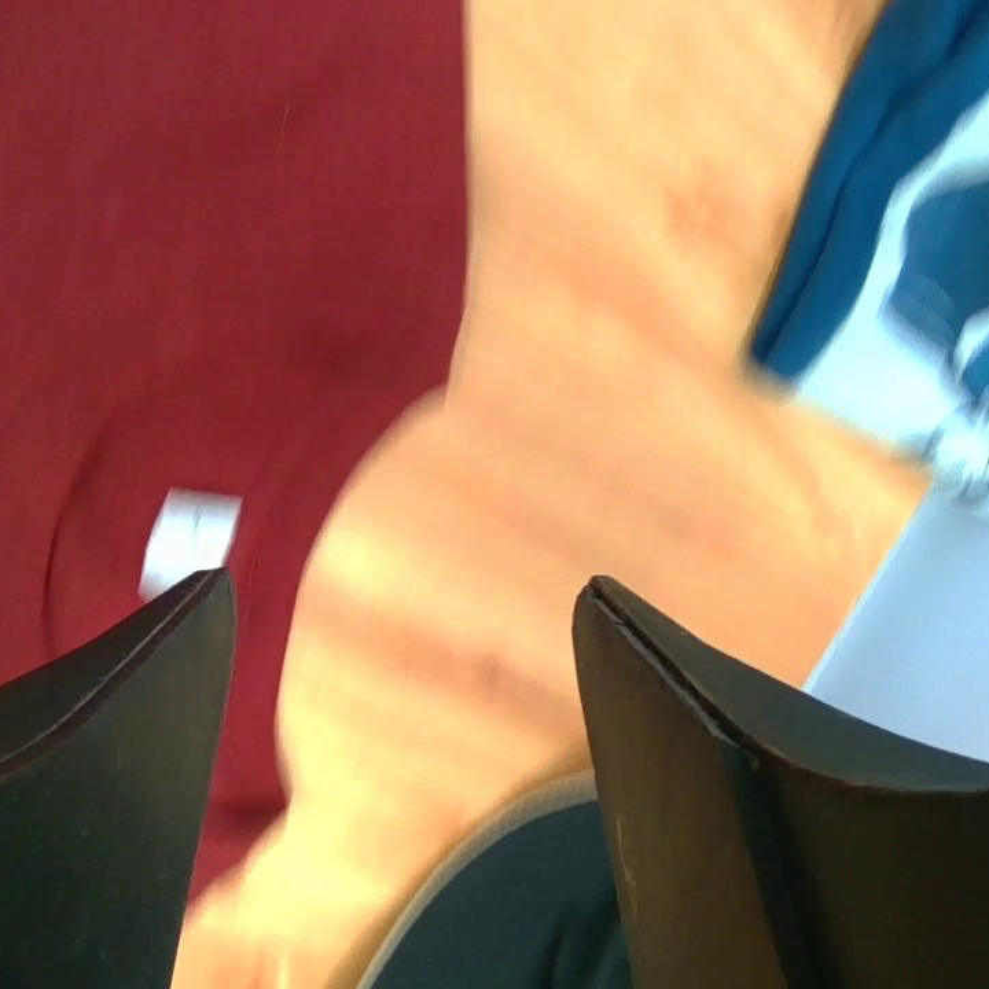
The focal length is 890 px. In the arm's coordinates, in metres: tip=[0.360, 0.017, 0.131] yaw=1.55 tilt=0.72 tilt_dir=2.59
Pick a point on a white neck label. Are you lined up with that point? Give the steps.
White neck label: at (190, 540)
Spot straight below the gripper: (243, 453)
Error right in the image ≈ -0.017 m
Error up in the image ≈ -0.023 m
Image right, in the arm's axes = (cos(yaw), sin(yaw)) = (cos(1.55), sin(1.55)) = (0.021, 1.000)
Image up, in the arm's axes = (-sin(yaw), cos(yaw)) = (-1.000, 0.021)
Move = error right × image right + error up × image up = -0.017 × (0.021, 1.000) + (-0.023) × (-1.000, 0.021) = (0.023, -0.017) m
Goal = tip + move = (0.360, 0.017) + (0.023, -0.017) = (0.383, 0.000) m
Distance to move = √(0.023² + (-0.017)²) = 0.029 m
Lined up (within 0.02 m)? 0.029 ≥ 0.02, so no
